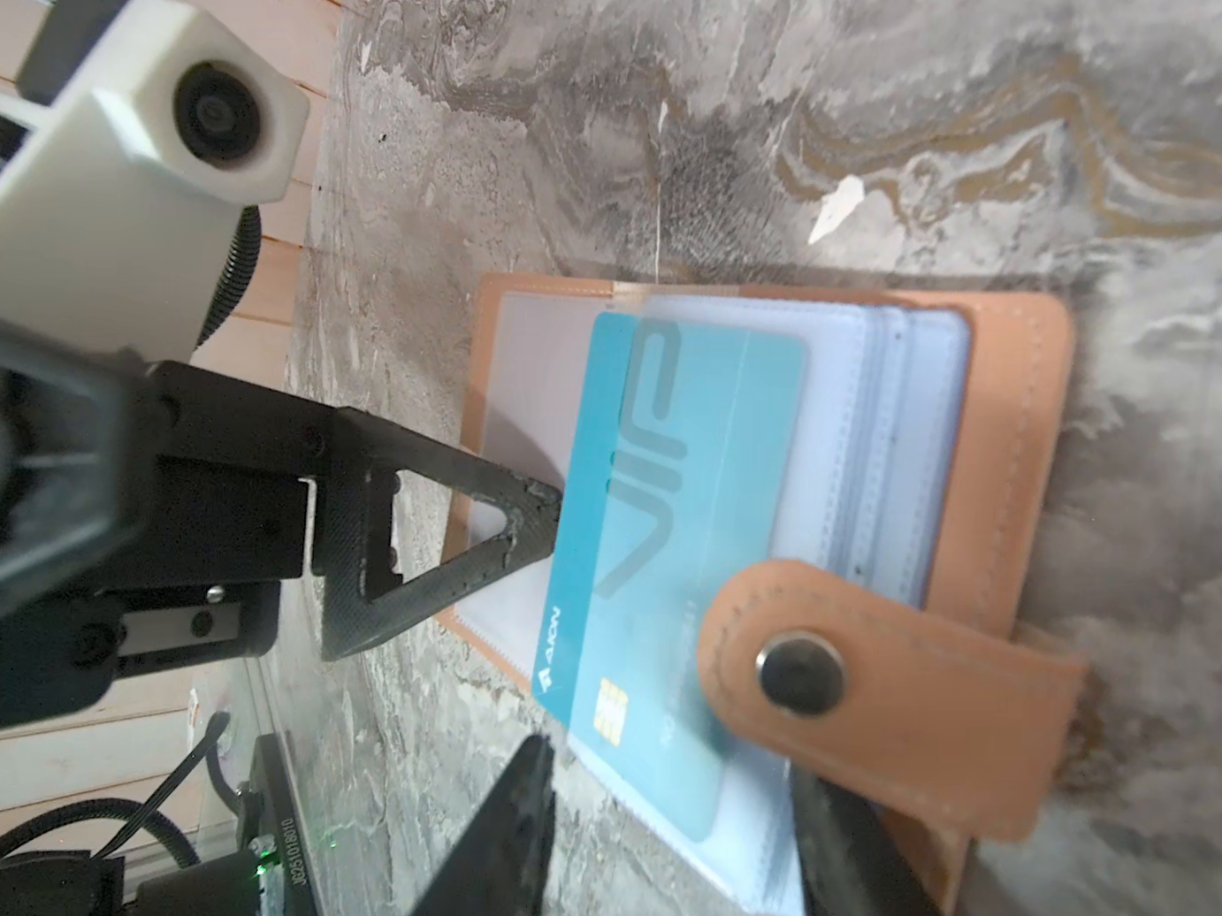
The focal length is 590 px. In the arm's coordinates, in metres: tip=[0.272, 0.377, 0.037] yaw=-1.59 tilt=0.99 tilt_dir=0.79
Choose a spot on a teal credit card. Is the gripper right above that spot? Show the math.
Teal credit card: pixel (690, 494)
Where the gripper would land: (705, 759)
Offset right in the picture ≈ -0.006 m
Offset up in the picture ≈ 0.042 m
Picture right, in the arm's axes = (cos(yaw), sin(yaw)) = (cos(-1.59), sin(-1.59)) = (-0.019, -1.000)
Picture up, in the arm's axes = (-sin(yaw), cos(yaw)) = (1.000, -0.019)
Move = offset right * picture right + offset up * picture up = -0.006 * (-0.019, -1.000) + 0.042 * (1.000, -0.019) = (0.042, 0.005) m
Target = tip + move = (0.272, 0.377) + (0.042, 0.005) = (0.314, 0.382) m
Distance to move = sqrt(0.042^2 + 0.005^2) = 0.042 m
Lined up (within 0.02 m)? 0.042 >= 0.02, so no
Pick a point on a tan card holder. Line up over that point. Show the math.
Tan card holder: pixel (1018, 423)
Where the gripper would land: (705, 759)
Offset right in the picture ≈ 0.047 m
Offset up in the picture ≈ 0.049 m
Picture right, in the arm's axes = (cos(yaw), sin(yaw)) = (cos(-1.59), sin(-1.59)) = (-0.019, -1.000)
Picture up, in the arm's axes = (-sin(yaw), cos(yaw)) = (1.000, -0.019)
Move = offset right * picture right + offset up * picture up = 0.047 * (-0.019, -1.000) + 0.049 * (1.000, -0.019) = (0.048, -0.048) m
Target = tip + move = (0.272, 0.377) + (0.048, -0.048) = (0.320, 0.329) m
Distance to move = sqrt(0.048^2 + (-0.048)^2) = 0.068 m
Lined up before moving (within 0.02 m)? 0.068 >= 0.02, so no
